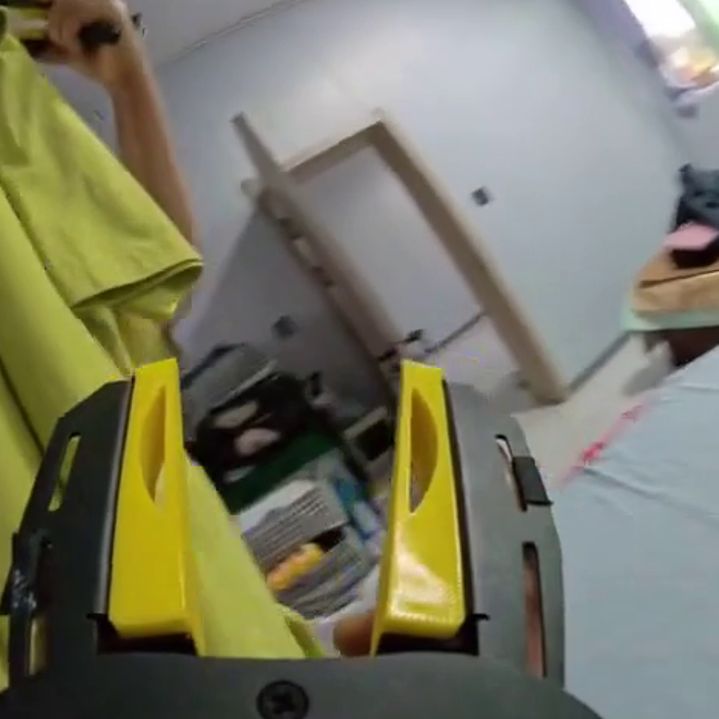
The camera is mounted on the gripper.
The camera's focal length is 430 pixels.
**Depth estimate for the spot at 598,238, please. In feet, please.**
10.8 feet

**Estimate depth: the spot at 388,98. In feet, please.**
10.2 feet

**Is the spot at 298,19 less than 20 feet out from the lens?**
yes

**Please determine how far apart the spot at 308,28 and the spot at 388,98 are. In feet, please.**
3.1 feet

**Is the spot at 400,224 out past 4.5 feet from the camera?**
yes

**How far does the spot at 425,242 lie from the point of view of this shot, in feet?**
11.2 feet

